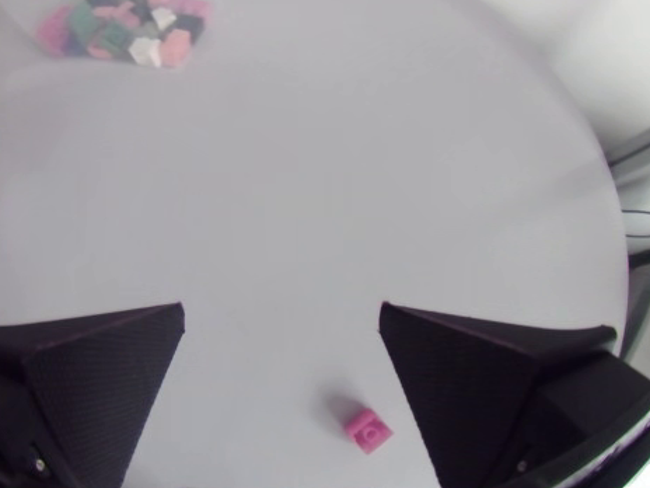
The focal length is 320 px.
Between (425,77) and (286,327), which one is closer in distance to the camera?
(286,327)

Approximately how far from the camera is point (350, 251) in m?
0.29

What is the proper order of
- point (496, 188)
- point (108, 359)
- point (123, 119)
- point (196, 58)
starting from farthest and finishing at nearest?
point (496, 188)
point (196, 58)
point (123, 119)
point (108, 359)

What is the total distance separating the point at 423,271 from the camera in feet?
1.00

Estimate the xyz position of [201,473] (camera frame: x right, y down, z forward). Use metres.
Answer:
(-0.110, 0.224, 0.232)

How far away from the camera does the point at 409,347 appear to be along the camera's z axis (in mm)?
98

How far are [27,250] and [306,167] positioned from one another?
1.034 ft

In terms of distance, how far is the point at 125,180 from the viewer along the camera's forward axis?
263 millimetres

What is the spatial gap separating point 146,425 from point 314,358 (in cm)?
17.5

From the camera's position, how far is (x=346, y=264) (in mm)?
291

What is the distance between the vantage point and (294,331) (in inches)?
10.73

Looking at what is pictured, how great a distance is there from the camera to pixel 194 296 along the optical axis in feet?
0.86

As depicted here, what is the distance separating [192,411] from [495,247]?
13.91 inches

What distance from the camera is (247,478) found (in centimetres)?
24.0

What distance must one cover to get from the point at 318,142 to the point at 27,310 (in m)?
0.36

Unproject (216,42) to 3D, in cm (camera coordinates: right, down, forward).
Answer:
(-12.2, -23.7, 30.5)

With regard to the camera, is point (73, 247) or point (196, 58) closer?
point (73, 247)

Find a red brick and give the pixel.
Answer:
(362,427)
